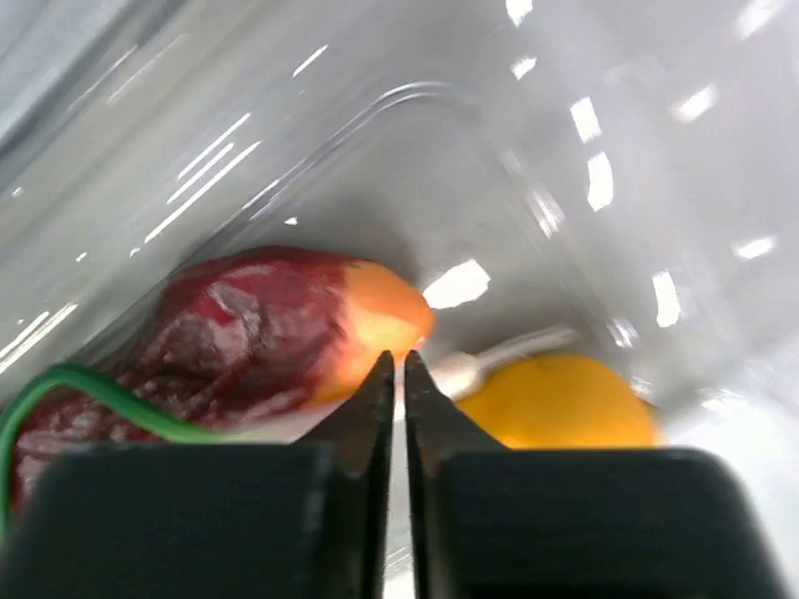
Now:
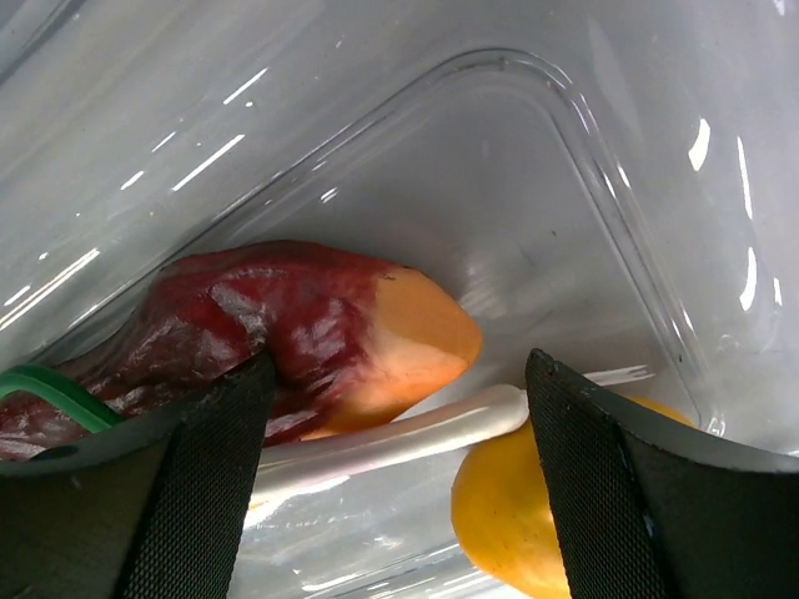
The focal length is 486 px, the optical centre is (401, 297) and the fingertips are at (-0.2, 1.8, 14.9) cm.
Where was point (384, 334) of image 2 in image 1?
[356, 313]
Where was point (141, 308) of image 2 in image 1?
[156, 308]
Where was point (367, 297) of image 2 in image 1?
[340, 285]
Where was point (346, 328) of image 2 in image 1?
[324, 311]
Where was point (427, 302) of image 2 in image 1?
[387, 284]
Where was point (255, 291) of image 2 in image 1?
[249, 287]
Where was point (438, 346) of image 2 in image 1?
[400, 319]
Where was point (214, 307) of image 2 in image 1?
[216, 303]
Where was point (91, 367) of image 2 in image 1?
[115, 363]
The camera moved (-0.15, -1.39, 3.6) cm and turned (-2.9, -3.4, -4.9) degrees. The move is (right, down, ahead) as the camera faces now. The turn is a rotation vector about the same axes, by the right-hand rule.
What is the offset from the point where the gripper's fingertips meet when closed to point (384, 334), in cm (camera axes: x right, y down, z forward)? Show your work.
Same point in image 1: (356, 313)
Lens distortion: small
Without the rotation = (356, 313) rotated by (2.9, 3.4, 4.9) degrees = (385, 286)
Parallax in y = 286 − 334 = -48 px
Pixels from centre = 286 − 297 = -11 px
Depth = (focal length × move down − pixels from centre × move ahead) ÷ parallax = (486 × (-1.39) − (-11) × 3.6) ÷ (-48) = (-675.54 − (-39.6)) ÷ (-48) = -635.94 ÷ (-48) = 13.2 cm
Right of the camera = (x − centre x) × depth ÷ focal length = (384 − 401) × 13.2 ÷ 486 = -0.5 cm
Down from the camera = (y − centre y) × depth ÷ focal length = (334 − 297) × 13.2 ÷ 486 = 1.0 cm
From the fingertips = (right, down, depth) − fingertips = (-0.5, 1.0, 13.2) − (-0.2, 1.8, 14.9) = (-0.3, -0.8, -1.7) cm
Between the fingers? no
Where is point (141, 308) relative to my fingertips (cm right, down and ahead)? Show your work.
Same point in image 1: (156, 308)
Lens distortion: small
Without the rotation = (156, 308) rotated by (2.9, 3.4, 4.9) degrees = (192, 264)
Parallax in x = 192 − 141 = 51 px
Pixels from centre = 192 − 401 = -209 px
Depth = (focal length × move right − pixels from centre × move ahead) ÷ parallax = (486 × (-0.15) − (-209) × 3.6) ÷ 51 = (-72.9 − (-752.4)) ÷ 51 = 679.5 ÷ 51 = 13.3 cm
Right of the camera = (x − centre x) × depth ÷ focal length = (141 − 401) × 13.3 ÷ 486 = -7.1 cm
Down from the camera = (y − centre y) × depth ÷ focal length = (308 − 297) × 13.3 ÷ 486 = 0.3 cm
From the fingertips = (right, down, depth) − fingertips = (-7.1, 0.3, 13.3) − (-0.2, 1.8, 14.9) = (-6.9, -1.5, -1.6) cm
Between the fingers? no
